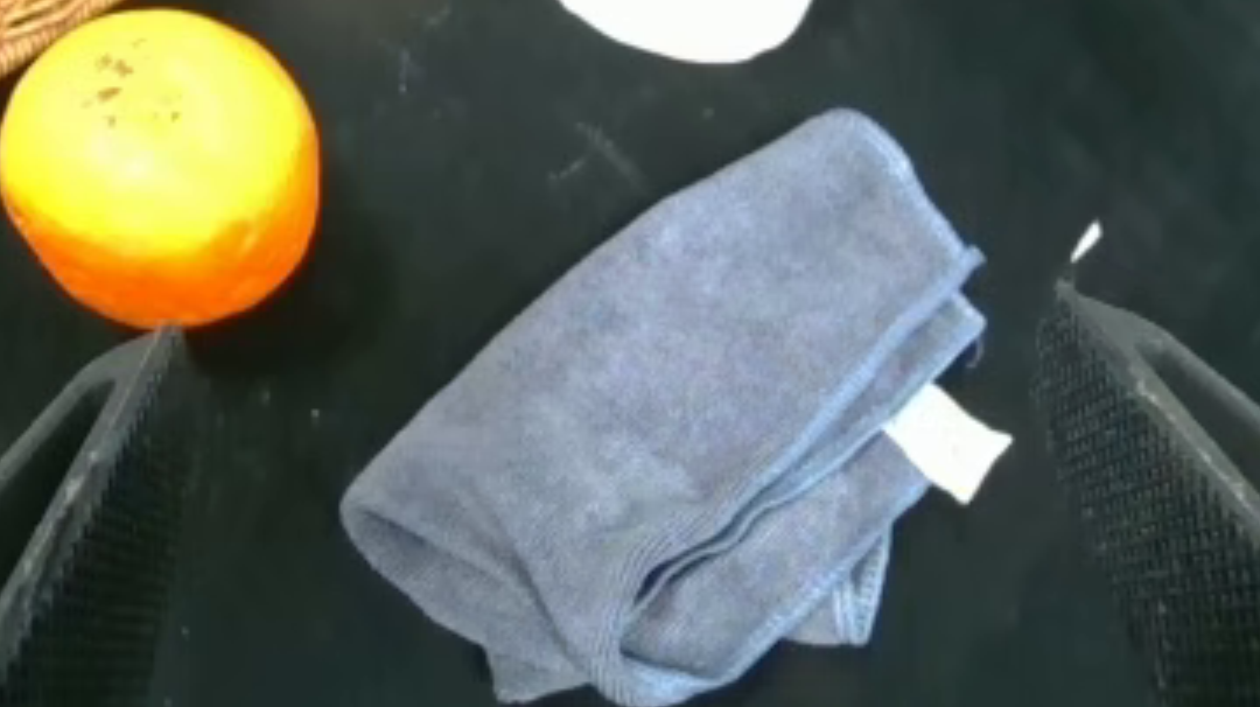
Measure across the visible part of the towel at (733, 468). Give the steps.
Physical span ≈ 12.0 cm
Opposite edges: (563, 275), (870, 625)
Apparent span = sqrt((870 - 563)^2 + (625 - 275)^2) = 466 px
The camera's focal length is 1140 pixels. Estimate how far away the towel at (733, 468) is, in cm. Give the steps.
Distance = focal length * physical span / apparent span = 1140 * 12.0 / 466 = 29.4 cm
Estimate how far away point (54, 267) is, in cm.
25.6
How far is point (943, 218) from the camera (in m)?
0.335
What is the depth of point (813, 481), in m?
0.291
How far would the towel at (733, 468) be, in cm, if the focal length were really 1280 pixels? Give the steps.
Distance = focal length * physical span / apparent span = 1280 * 12.0 / 466 = 33.0 cm
